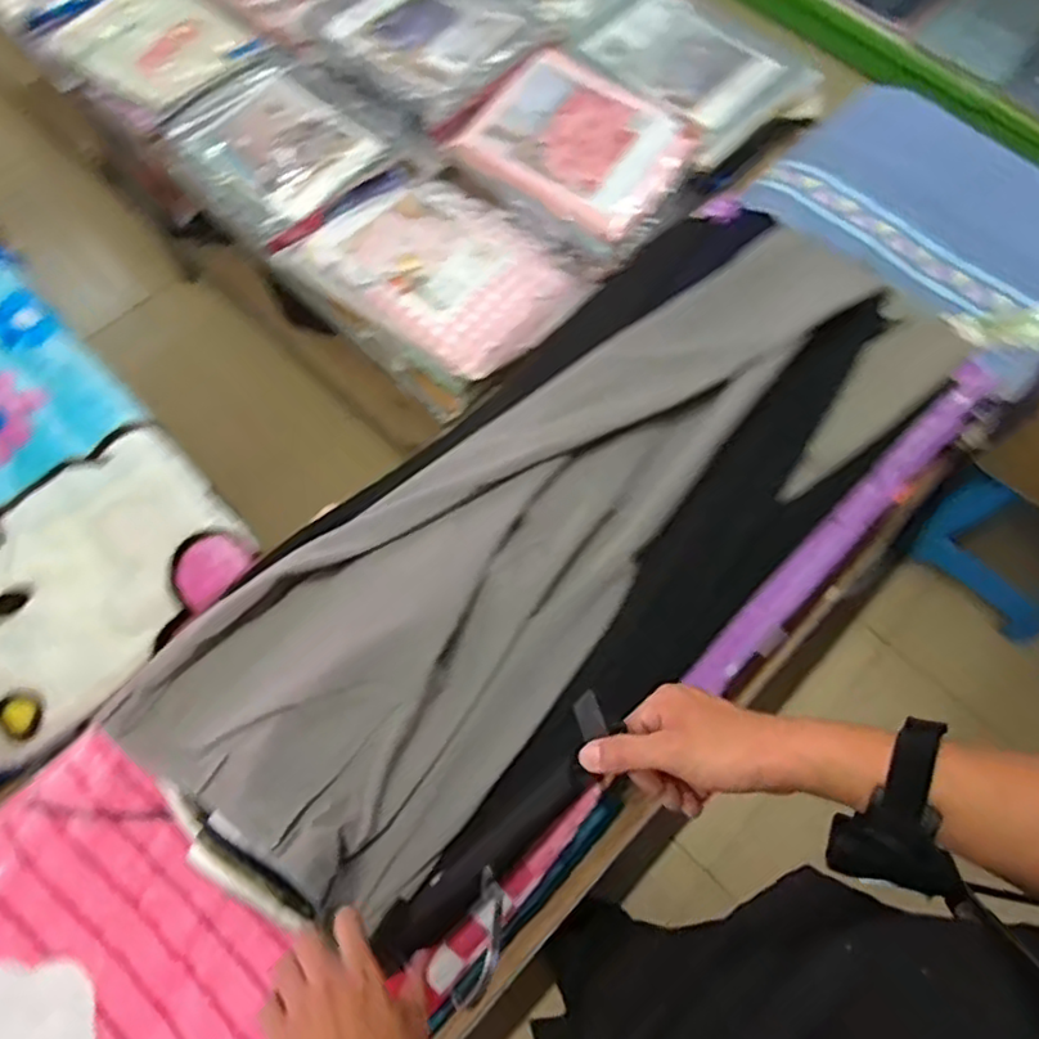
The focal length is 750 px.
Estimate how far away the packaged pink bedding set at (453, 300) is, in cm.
120.0
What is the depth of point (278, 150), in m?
1.23
